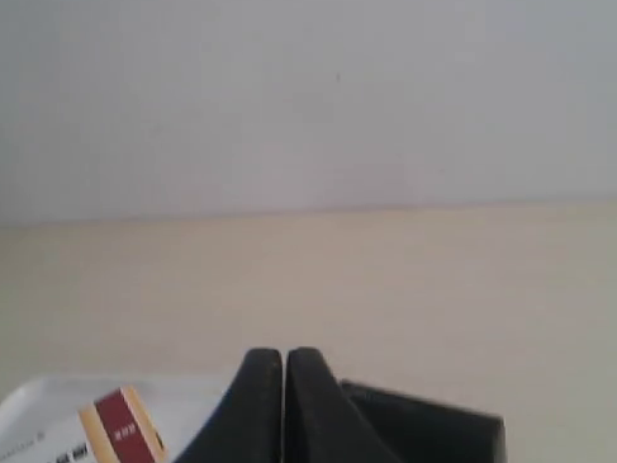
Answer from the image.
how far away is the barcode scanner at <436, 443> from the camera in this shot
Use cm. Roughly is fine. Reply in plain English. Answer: Measured from the camera, the barcode scanner at <436, 443> is 35 cm away.
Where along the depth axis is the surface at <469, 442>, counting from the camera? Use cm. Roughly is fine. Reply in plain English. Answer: Measured from the camera, the surface at <469, 442> is 34 cm away.
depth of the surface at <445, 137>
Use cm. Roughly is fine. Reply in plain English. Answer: Judging by eye, the surface at <445, 137> is 65 cm from the camera.
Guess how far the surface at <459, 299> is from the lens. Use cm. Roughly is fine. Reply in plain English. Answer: The surface at <459, 299> appears at a camera distance of 55 cm.
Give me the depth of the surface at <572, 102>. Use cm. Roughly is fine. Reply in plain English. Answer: From the lens, the surface at <572, 102> is about 61 cm away.
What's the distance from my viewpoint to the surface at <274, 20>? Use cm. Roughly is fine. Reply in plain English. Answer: The distance between the camera and the surface at <274, 20> comes out to 63 cm.
